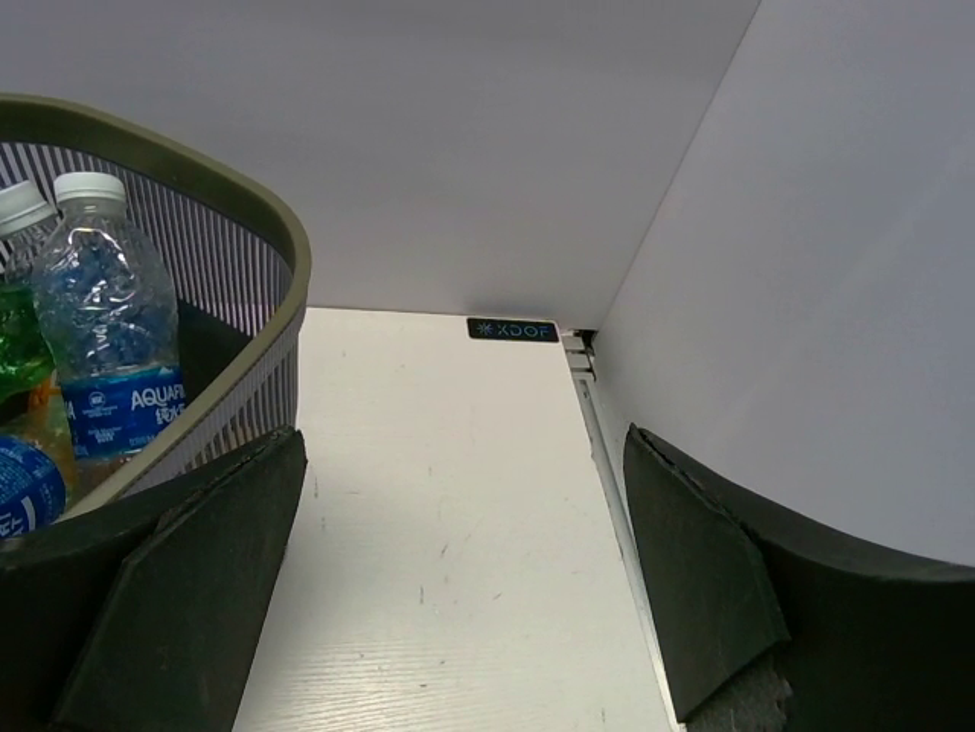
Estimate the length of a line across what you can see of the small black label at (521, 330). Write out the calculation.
True size ≈ 10.9 cm
Endpoints: (468, 328), (556, 332)
Size in pixels = √((556 − 468)² + (332 − 328)²) = 88 px
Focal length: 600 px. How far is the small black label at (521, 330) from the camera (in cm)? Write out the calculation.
Distance = focal length × true size ÷ size in pixels = 600 × 10.9 ÷ 88 = 74.3 cm
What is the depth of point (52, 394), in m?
0.362
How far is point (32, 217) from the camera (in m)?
0.329
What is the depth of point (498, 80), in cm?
50.8
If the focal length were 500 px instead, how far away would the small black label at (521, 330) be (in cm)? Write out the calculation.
Distance = focal length × true size ÷ size in pixels = 500 × 10.9 ÷ 88 = 61.9 cm
